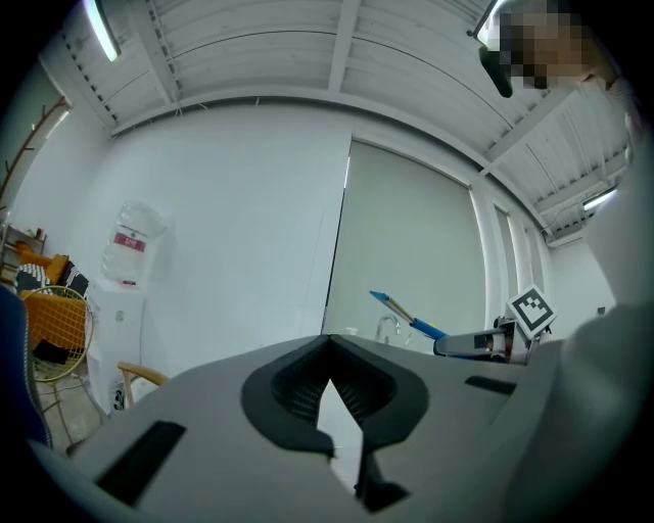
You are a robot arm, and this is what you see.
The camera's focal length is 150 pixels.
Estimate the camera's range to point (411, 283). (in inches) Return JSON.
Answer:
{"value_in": 37.9}
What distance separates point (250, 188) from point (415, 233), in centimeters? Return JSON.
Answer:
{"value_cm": 116.7}
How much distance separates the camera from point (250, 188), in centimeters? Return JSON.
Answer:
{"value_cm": 82.5}
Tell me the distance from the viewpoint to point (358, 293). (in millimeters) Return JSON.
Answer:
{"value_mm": 907}
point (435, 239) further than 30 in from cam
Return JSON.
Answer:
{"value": true}
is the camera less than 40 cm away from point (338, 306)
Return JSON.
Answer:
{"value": false}
